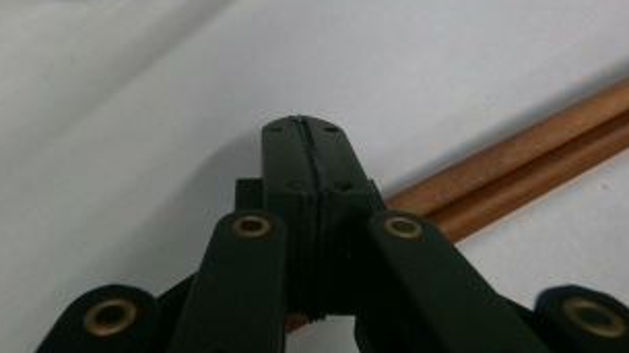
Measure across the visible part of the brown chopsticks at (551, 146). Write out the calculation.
Physical size ≈ 1.5 cm
Edge pixels: (540, 123), (568, 178)
Apparent size = sqrt((568 - 540)^2 + (178 - 123)^2) = 62 px
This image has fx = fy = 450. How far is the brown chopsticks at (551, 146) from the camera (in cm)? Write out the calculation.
Depth = focal length * physical size / apparent size = 450 * 1.5 / 62 = 10.9 cm
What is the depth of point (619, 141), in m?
0.115
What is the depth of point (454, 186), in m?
0.105
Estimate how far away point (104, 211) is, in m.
0.113
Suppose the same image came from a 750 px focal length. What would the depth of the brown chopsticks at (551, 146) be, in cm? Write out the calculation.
Depth = focal length * physical size / apparent size = 750 * 1.5 / 62 = 18.1 cm
